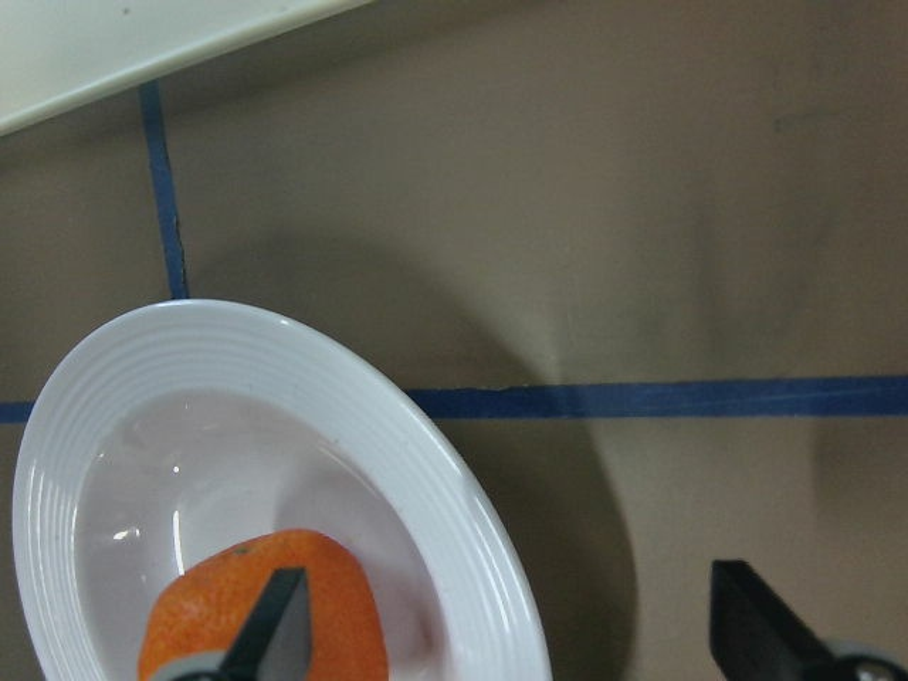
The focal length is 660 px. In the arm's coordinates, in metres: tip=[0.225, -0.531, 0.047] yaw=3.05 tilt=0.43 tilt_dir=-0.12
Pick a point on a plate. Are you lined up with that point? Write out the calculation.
Plate: at (203, 426)
Where the gripper would land: (523, 556)
Offset right in the picture ≈ -0.121 m
Offset up in the picture ≈ 0.023 m
Picture right, in the arm's axes = (cos(yaw), sin(yaw)) = (cos(3.05), sin(3.05)) = (-0.996, 0.091)
Picture up, in the arm's axes = (-sin(yaw), cos(yaw)) = (-0.091, -0.996)
Move = offset right × picture right + offset up × picture up = -0.121 × (-0.996, 0.091) + 0.023 × (-0.091, -0.996) = (0.118, -0.034) m
Target = tip + move = (0.225, -0.531) + (0.118, -0.034) = (0.343, -0.565) m
Distance to move = √(0.118² + (-0.034)²) = 0.123 m
Lined up (within 0.02 m)? 0.123 ≥ 0.02, so no
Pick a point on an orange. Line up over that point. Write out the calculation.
Orange: at (200, 613)
Where the gripper would land: (523, 556)
Offset right in the picture ≈ -0.084 m
Offset up in the picture ≈ -0.018 m
Picture right, in the arm's axes = (cos(yaw), sin(yaw)) = (cos(3.05), sin(3.05)) = (-0.996, 0.091)
Picture up, in the arm's axes = (-sin(yaw), cos(yaw)) = (-0.091, -0.996)
Move = offset right × picture right + offset up × picture up = -0.084 × (-0.996, 0.091) + (-0.018) × (-0.091, -0.996) = (0.085, 0.010) m
Target = tip + move = (0.225, -0.531) + (0.085, 0.010) = (0.310, -0.521) m
Distance to move = √(0.085² + 0.010²) = 0.086 m
Already lined up (within 0.02 m)? 0.086 ≥ 0.02, so no
